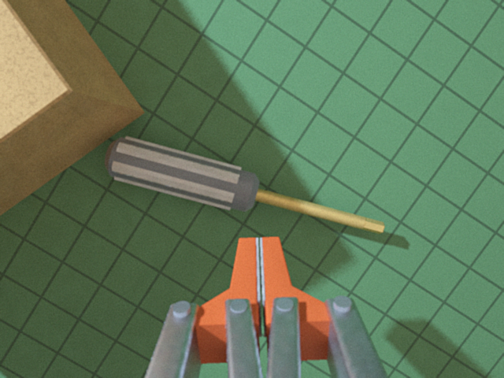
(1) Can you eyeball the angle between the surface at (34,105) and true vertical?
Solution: 90 deg
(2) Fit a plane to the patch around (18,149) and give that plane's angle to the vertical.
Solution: 0 deg
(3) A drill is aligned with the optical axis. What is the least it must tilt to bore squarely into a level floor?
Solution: 7 deg
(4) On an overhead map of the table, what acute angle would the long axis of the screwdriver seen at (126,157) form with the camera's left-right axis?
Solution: 15 deg
